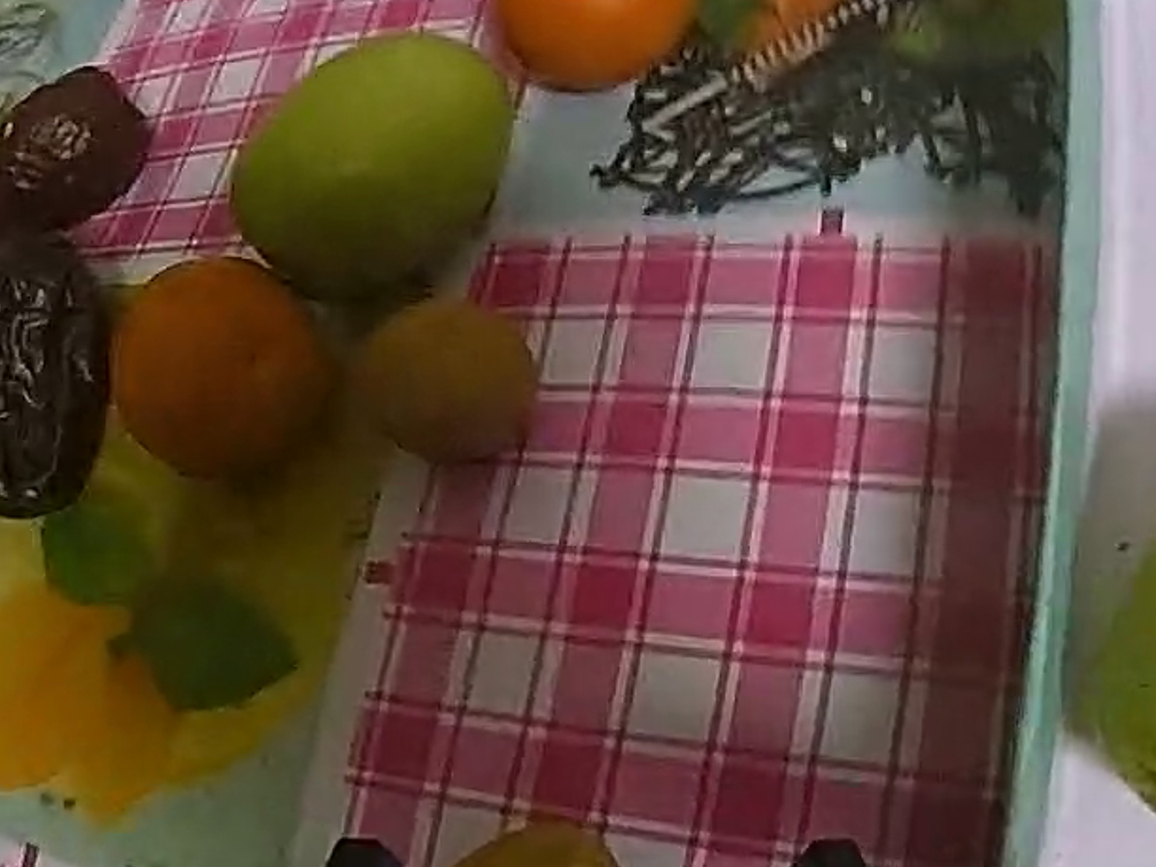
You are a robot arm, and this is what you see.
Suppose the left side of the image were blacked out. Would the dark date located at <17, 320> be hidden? yes
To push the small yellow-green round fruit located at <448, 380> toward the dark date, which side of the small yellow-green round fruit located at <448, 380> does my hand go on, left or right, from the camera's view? right
